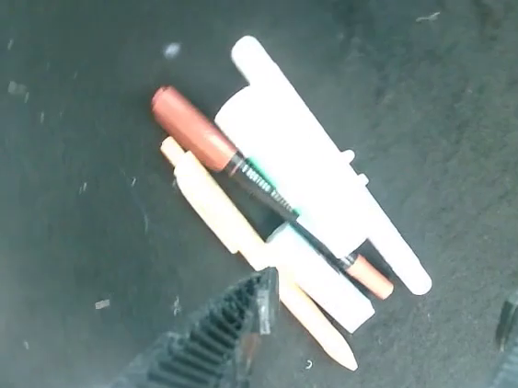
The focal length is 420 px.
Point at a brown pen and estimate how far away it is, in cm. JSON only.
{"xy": [178, 117], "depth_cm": 17.7}
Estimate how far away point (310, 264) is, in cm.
19.3
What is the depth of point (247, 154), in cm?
18.0
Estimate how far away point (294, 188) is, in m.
0.182
